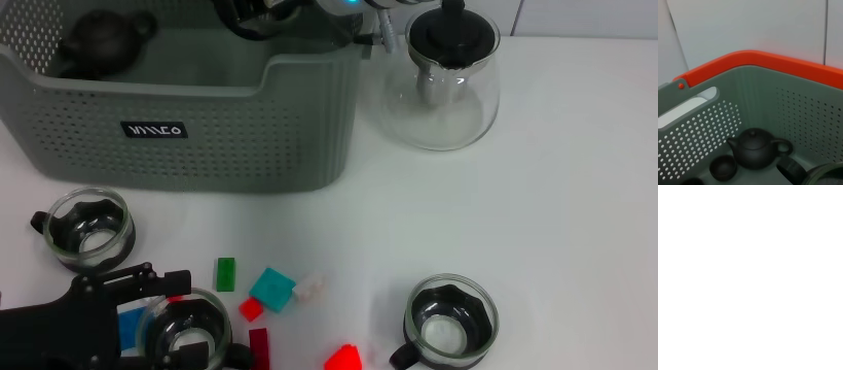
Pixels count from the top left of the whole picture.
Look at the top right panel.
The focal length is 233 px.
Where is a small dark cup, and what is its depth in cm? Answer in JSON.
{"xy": [723, 167], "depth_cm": 42.6}
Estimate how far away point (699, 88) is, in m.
0.372
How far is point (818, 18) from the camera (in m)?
0.298
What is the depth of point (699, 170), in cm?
42.9
